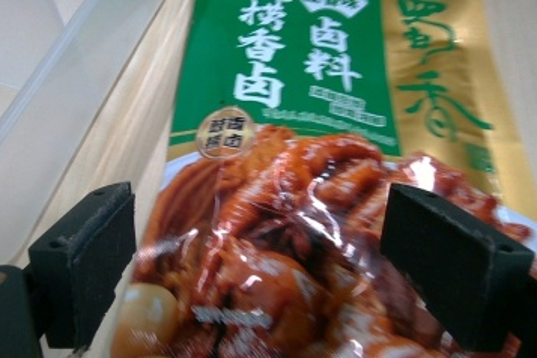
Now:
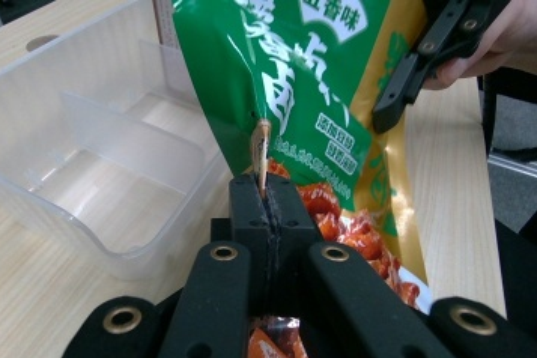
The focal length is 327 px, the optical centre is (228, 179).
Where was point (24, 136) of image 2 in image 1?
out of view
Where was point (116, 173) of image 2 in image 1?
out of view
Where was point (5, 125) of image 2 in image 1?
out of view
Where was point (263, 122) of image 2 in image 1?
moved
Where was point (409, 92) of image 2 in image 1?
moved
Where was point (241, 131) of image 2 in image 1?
moved
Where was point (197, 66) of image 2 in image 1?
moved
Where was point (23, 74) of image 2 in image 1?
out of view
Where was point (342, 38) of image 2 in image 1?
moved
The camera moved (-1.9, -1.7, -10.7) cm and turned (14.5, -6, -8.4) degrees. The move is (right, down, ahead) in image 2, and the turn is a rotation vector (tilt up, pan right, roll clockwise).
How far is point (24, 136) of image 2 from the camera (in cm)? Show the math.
Match in image 1: out of view, so can't triangulate
Depth ≈ 24.2 cm
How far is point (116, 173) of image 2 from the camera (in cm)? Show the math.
Match in image 1: out of view, so can't triangulate
Depth ≈ 27.8 cm
